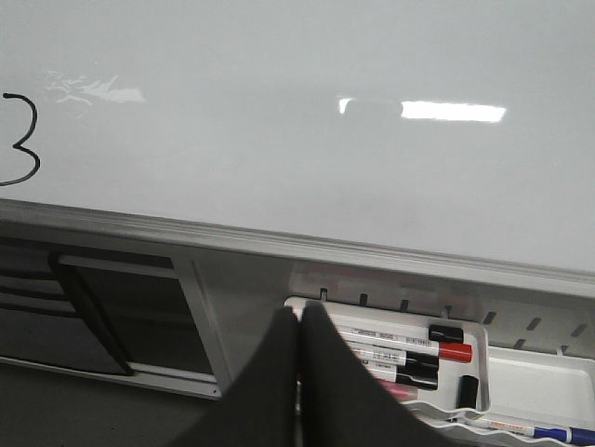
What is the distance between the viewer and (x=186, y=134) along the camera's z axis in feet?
1.111

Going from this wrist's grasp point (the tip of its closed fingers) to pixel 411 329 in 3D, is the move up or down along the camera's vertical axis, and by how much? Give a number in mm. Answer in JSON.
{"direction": "down", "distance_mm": 84}

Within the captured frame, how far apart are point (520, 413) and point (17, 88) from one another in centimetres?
51.9

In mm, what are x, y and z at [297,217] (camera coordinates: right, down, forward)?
(-3, 3, 339)

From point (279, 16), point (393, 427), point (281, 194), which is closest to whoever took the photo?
point (393, 427)

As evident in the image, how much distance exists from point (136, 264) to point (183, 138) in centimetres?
18.5

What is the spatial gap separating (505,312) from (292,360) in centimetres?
39.1

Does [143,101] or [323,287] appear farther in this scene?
[323,287]

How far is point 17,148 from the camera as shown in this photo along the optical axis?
1.195 ft

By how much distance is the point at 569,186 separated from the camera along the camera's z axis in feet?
0.997

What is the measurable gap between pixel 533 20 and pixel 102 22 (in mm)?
290

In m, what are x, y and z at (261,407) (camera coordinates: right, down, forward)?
(-0.006, 0.030, 0.071)

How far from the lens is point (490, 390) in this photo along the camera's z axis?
0.450 metres

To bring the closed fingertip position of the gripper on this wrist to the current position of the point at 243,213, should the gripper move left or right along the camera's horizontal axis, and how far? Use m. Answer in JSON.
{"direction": "left", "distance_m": 0.045}

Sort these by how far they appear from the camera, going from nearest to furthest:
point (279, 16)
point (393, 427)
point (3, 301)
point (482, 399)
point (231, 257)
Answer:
point (393, 427)
point (279, 16)
point (231, 257)
point (482, 399)
point (3, 301)

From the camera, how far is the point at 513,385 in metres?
0.457

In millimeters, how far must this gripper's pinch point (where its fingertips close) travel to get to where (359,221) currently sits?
221

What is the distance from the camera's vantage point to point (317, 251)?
34.0cm

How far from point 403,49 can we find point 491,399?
0.339 metres

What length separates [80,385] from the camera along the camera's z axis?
112.1 cm

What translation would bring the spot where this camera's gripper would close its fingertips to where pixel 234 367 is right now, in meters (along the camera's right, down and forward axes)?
(-0.090, 0.174, 0.497)

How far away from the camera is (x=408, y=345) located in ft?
1.453

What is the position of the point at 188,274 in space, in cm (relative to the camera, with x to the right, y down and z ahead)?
(-11.3, 6.0, 45.4)

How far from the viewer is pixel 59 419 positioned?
1.067 meters

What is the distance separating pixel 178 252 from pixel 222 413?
0.319m

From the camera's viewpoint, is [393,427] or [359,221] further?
[359,221]

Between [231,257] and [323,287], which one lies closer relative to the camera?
[231,257]
